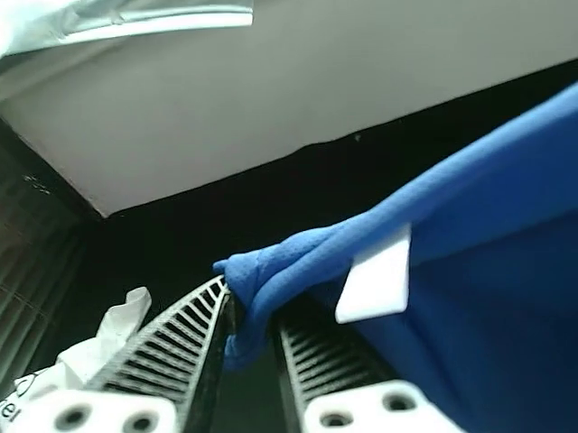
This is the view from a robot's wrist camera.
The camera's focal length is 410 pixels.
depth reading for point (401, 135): 61.4 cm
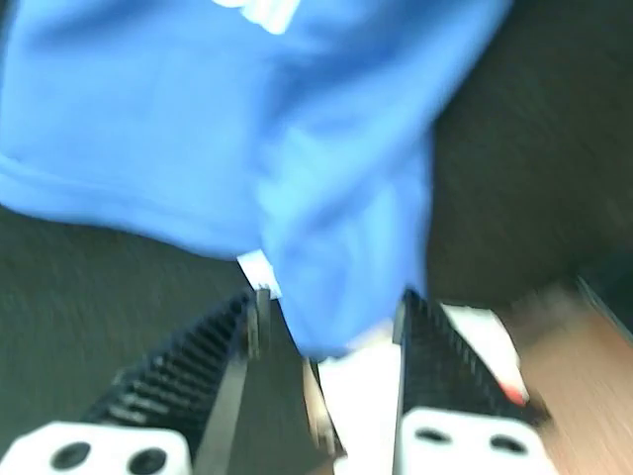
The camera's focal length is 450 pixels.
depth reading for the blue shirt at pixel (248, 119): 17.1 cm
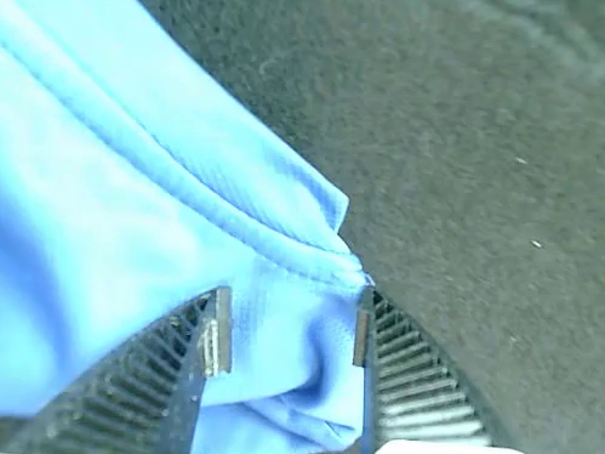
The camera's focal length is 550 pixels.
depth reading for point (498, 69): 14.1 cm
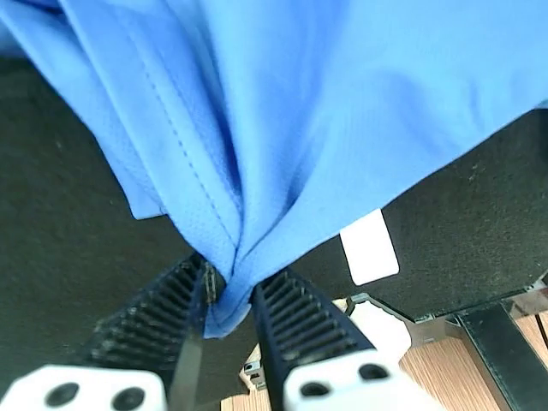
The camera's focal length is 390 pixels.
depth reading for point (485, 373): 29.9 cm
